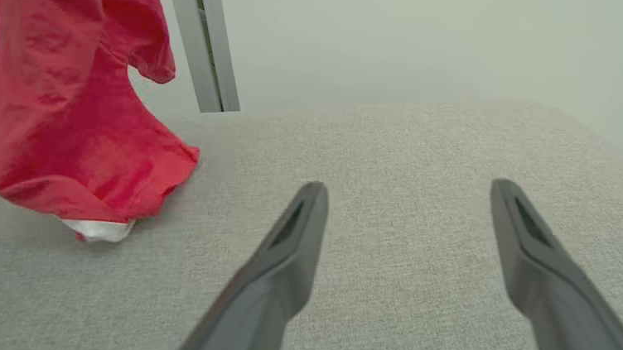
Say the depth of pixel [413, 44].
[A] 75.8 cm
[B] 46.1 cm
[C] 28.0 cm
[A]
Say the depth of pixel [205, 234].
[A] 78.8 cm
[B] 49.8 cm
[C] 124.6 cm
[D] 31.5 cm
[D]
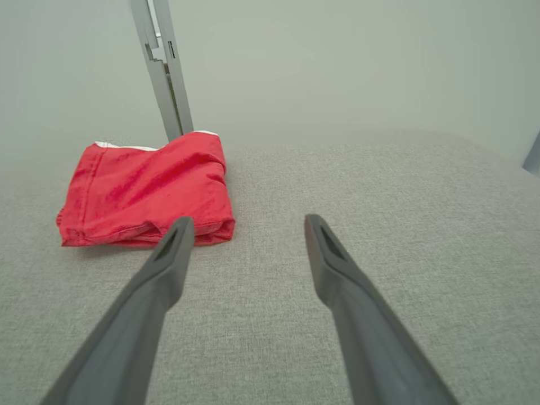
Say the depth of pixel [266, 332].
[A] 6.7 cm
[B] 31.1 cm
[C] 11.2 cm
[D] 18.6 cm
[D]
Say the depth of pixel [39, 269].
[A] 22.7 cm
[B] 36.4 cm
[A]
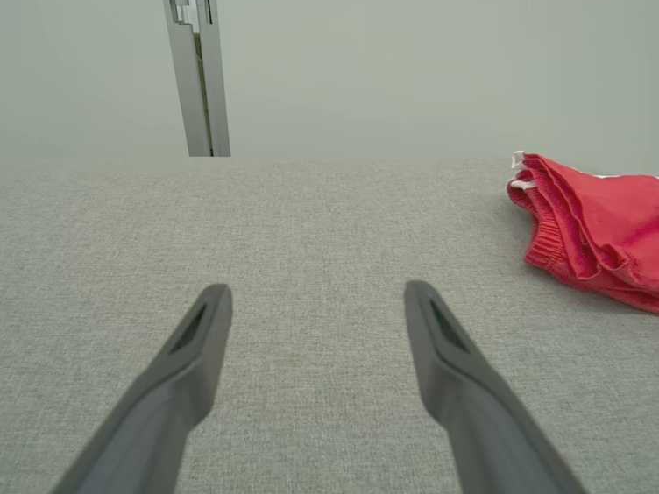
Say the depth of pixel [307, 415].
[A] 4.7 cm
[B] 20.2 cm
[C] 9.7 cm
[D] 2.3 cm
[B]
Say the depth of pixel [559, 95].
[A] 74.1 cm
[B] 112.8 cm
[A]
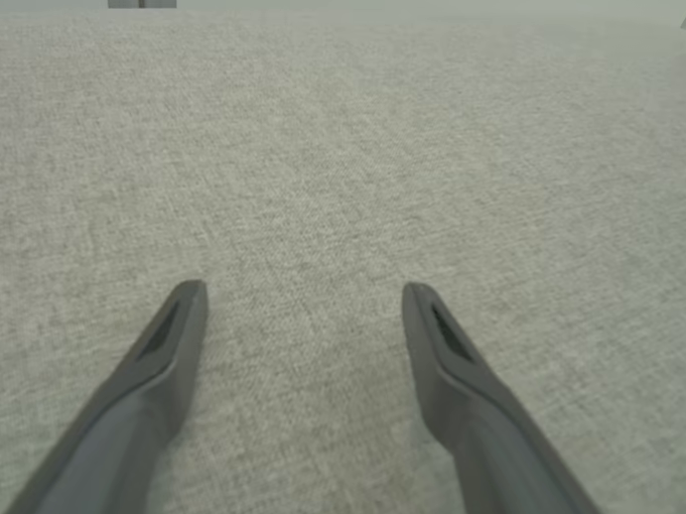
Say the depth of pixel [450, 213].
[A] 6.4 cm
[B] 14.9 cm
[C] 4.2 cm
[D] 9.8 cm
[B]
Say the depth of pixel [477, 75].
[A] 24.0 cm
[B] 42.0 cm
[A]
